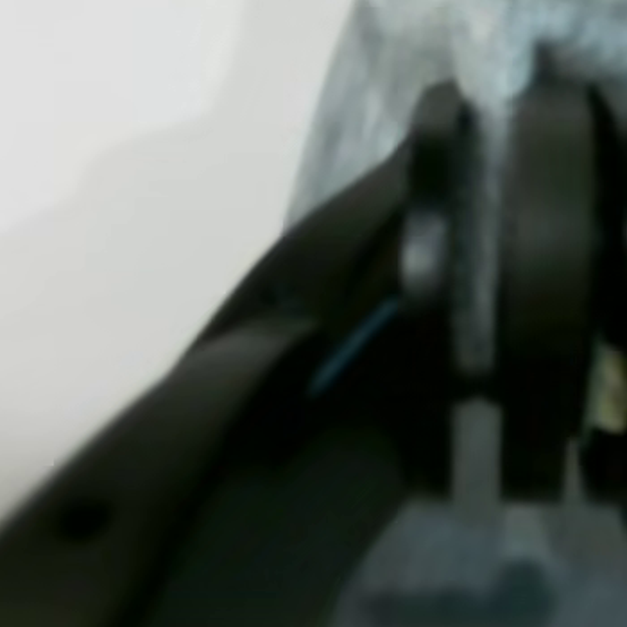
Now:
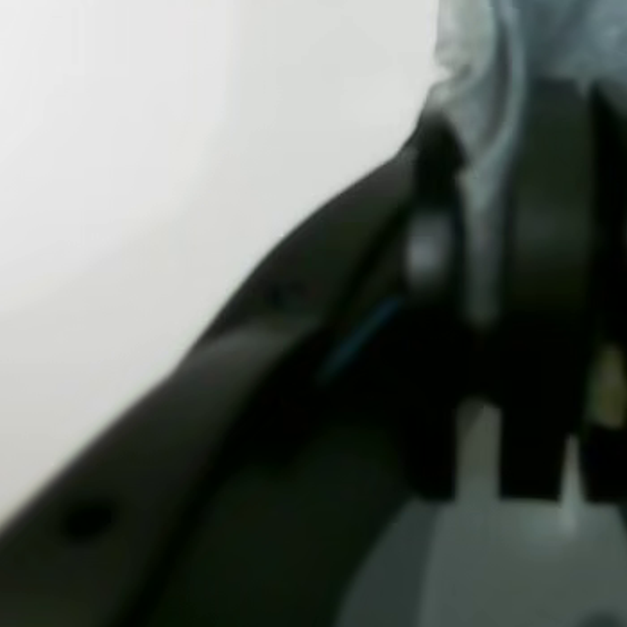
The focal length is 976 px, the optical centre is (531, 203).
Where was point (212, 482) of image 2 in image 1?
on the gripper
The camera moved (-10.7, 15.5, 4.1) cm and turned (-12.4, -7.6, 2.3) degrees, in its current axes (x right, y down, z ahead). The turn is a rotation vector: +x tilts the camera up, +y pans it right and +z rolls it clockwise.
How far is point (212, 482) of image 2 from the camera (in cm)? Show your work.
Match in image 1: it moves with the camera, so can't triangulate
Estimated depth ~ 6.6 cm
